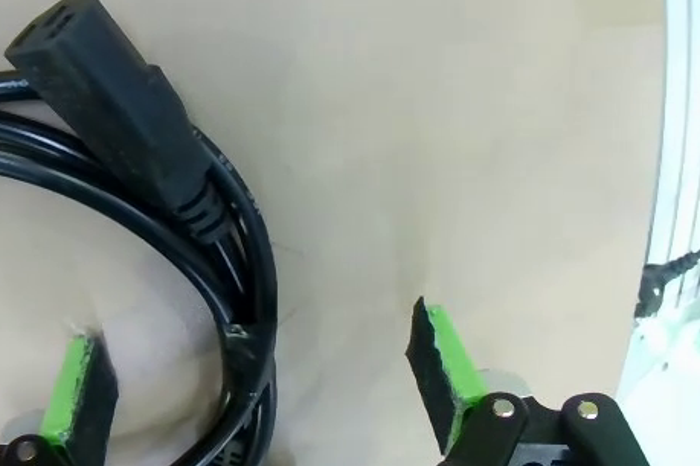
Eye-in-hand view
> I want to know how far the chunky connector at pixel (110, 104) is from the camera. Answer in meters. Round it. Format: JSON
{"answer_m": 0.09}
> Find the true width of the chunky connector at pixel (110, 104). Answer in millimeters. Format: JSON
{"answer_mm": 20}
